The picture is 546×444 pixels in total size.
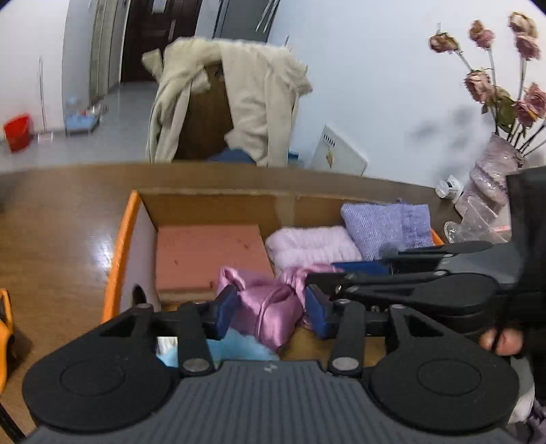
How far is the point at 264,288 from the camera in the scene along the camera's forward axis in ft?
0.599

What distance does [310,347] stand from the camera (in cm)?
20.2

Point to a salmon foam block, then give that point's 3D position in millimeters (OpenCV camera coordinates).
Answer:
(209, 255), at (-54, 24, 213)

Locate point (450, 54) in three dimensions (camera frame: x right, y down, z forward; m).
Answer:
(0.601, -0.586, 0.547)

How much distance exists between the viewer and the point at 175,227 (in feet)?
0.742

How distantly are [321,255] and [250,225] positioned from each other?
76mm

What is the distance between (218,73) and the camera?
73.2 cm

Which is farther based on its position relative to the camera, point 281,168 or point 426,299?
point 281,168

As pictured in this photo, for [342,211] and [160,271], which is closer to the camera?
[160,271]

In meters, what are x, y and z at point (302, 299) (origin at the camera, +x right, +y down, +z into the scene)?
(0.024, 0.056, 0.193)

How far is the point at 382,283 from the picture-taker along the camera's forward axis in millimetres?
134

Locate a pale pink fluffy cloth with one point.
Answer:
(311,247)

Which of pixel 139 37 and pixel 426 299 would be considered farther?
pixel 139 37

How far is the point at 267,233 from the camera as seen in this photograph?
266mm

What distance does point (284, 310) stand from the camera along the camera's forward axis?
168 millimetres

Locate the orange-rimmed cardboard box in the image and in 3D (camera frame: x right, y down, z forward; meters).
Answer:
(121,245), at (-0.102, 0.012, 0.150)

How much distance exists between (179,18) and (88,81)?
190.4 cm

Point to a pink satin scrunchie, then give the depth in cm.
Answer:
(270, 303), 17.0 cm

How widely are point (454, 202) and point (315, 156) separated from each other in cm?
93.9

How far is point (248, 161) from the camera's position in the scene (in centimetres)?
81.6

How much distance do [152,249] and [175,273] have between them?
0.112ft
